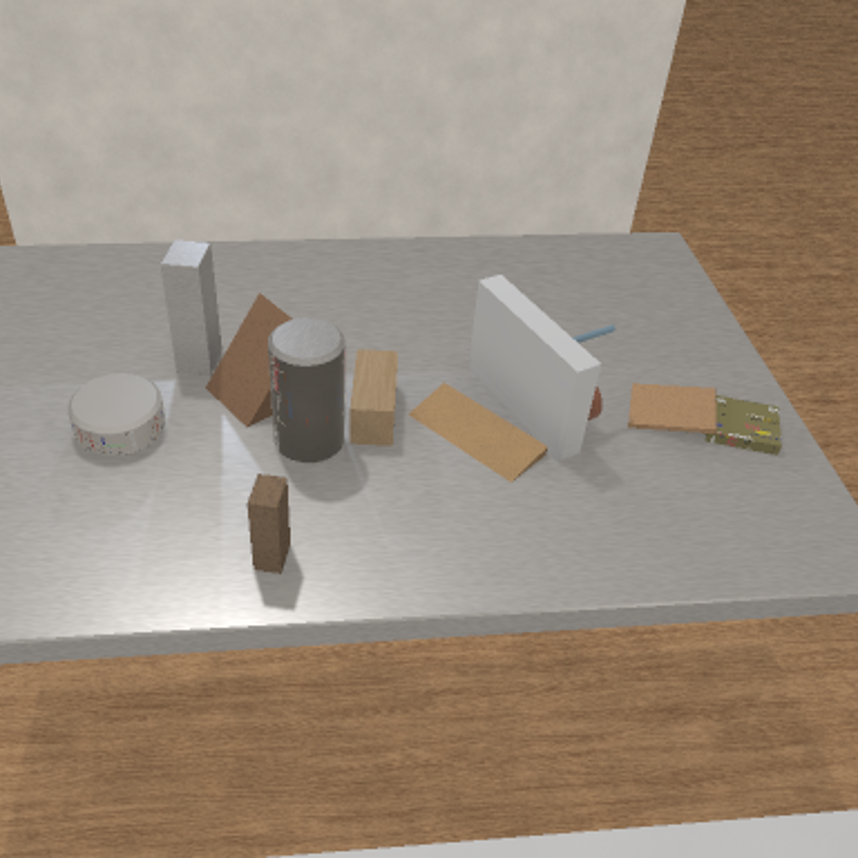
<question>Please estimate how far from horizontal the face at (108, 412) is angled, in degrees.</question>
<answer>0°</answer>
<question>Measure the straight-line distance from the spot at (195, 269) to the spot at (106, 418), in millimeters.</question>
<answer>160 mm</answer>
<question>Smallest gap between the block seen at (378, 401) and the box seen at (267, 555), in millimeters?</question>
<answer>134 mm</answer>
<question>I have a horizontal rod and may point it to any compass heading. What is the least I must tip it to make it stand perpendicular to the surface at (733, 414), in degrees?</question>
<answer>90°</answer>
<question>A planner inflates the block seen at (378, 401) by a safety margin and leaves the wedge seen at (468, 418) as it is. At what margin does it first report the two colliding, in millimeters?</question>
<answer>13 mm</answer>
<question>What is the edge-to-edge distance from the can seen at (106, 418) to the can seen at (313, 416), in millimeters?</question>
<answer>105 mm</answer>
